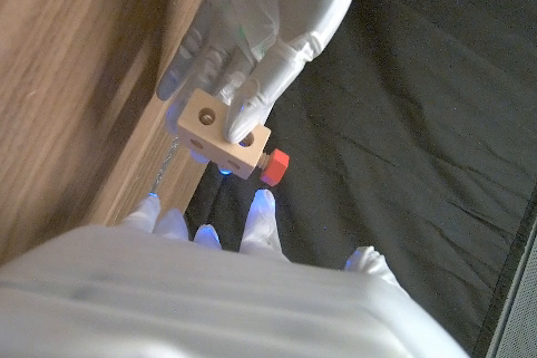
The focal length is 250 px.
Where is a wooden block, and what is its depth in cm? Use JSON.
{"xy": [202, 118], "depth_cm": 17.9}
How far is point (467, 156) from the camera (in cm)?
66.0
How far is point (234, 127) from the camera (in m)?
0.164
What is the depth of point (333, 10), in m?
0.139
